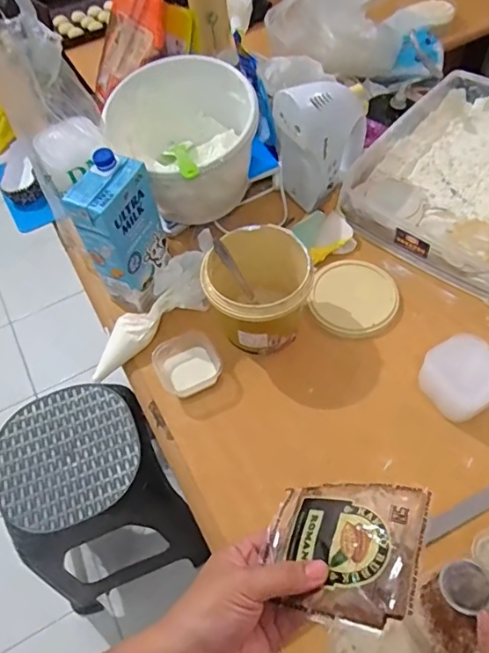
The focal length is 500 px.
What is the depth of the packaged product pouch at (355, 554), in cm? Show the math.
Endpoints: (264, 558), (419, 558)
Real span ≈ 10.4 cm
Apparent span = 419 − 264 = 155 px
Depth = focal length × real span ÷ apparent span = 500 × 10.4 ÷ 155 = 33.5 cm
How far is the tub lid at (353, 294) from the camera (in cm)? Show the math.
Endpoints: (308, 298), (399, 298)
Real span ≈ 12.7 cm
Apparent span = 399 − 308 = 91 px
Depth = focal length × real span ÷ apparent span = 500 × 12.7 ÷ 91 = 69.8 cm
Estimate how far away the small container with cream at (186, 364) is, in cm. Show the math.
Endpoints: (158, 378), (215, 350)
Real span ≈ 8.3 cm
Apparent span = √((215 − 158)² + (378 − 350)²) = 64 px
Depth = focal length × real span ÷ apparent span = 500 × 8.3 ÷ 64 = 64.8 cm
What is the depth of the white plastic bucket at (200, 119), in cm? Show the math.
Endpoints: (181, 55), (181, 225)
Real span ≈ 24.9 cm
Apparent span = 225 − 55 = 170 px
Depth = focal length × real span ÷ apparent span = 500 × 24.9 ÷ 170 = 73.2 cm
